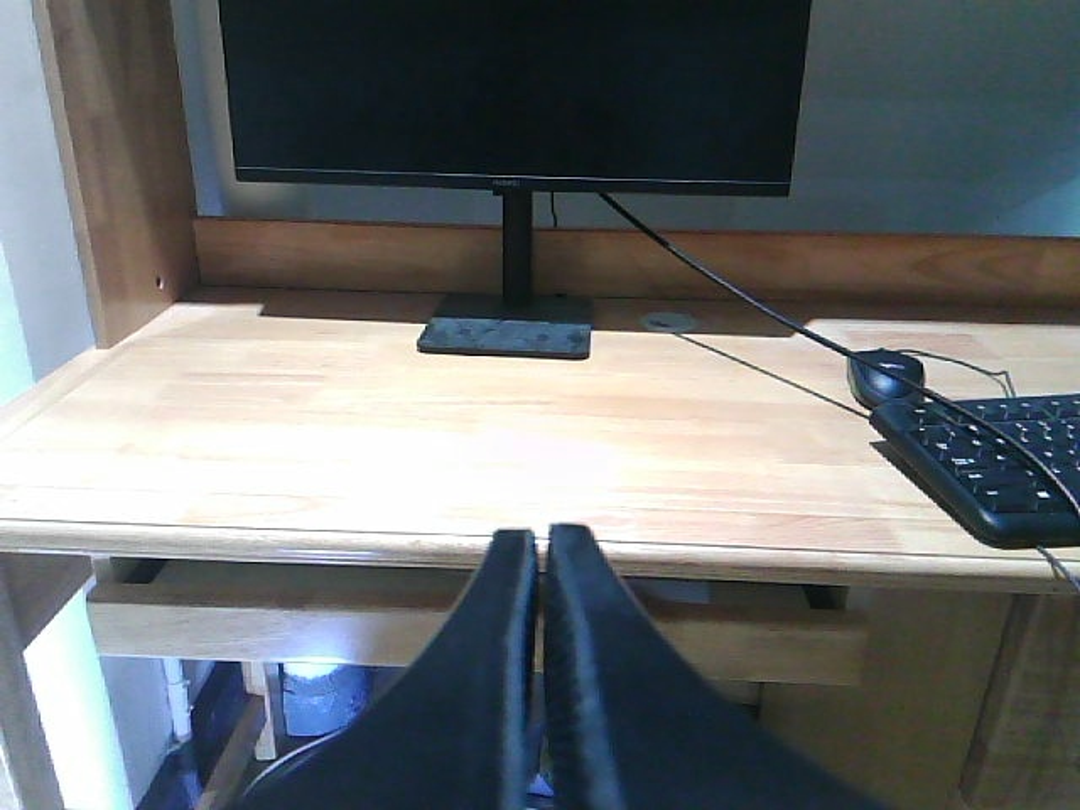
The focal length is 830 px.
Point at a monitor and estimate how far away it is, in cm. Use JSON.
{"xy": [507, 93], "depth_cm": 79.2}
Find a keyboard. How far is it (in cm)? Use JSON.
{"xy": [996, 456], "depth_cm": 58.7}
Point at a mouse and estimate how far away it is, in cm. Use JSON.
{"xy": [880, 380], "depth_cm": 72.8}
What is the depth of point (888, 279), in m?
0.994
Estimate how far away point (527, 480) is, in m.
0.601
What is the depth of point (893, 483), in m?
0.608
